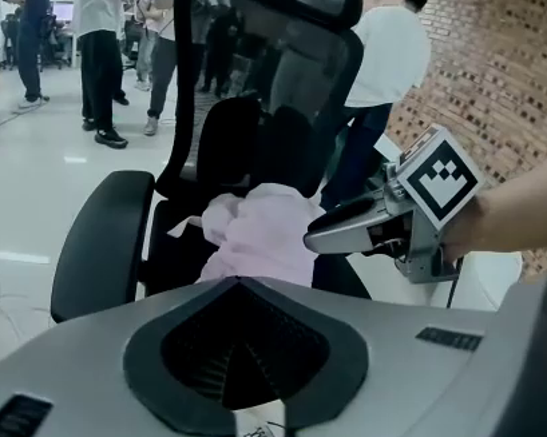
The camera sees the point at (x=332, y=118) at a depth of 0.520 meters.
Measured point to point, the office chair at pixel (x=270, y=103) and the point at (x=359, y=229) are 0.370 meters apart.
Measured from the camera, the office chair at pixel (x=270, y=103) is 0.433 meters away.
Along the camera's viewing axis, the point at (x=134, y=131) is 1.433 meters out.
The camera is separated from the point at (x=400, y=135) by 1.766 meters.
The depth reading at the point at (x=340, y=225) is 0.236 meters.
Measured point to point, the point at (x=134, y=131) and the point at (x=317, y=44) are 1.757 meters apart.
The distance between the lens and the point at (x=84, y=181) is 0.898 meters.
